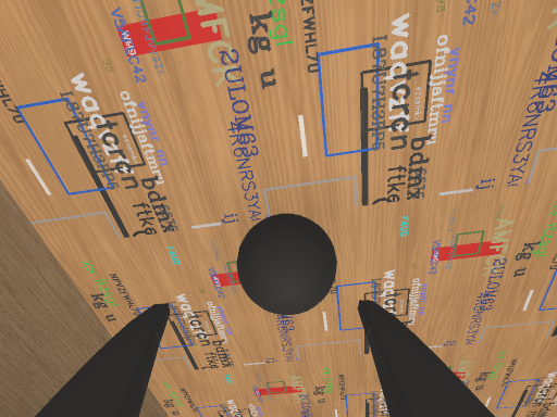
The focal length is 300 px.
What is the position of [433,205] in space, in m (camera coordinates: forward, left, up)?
(0.204, -0.104, 0.002)

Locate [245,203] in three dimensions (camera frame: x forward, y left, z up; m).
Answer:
(0.203, 0.022, 0.003)

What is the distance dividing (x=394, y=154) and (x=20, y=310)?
2018 mm

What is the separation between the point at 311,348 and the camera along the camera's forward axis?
0.287m

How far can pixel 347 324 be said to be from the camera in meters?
0.269

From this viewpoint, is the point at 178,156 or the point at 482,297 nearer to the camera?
the point at 178,156

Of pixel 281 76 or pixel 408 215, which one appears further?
pixel 408 215

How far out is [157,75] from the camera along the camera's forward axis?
0.161m

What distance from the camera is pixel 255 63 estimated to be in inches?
6.24

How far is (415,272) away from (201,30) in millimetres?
217

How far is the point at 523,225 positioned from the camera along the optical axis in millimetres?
213

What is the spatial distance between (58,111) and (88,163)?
0.106 ft

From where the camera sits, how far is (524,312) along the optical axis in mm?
261

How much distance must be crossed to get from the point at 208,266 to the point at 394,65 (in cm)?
18.1

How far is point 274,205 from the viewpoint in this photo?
0.204 metres

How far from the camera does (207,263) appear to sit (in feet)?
0.758
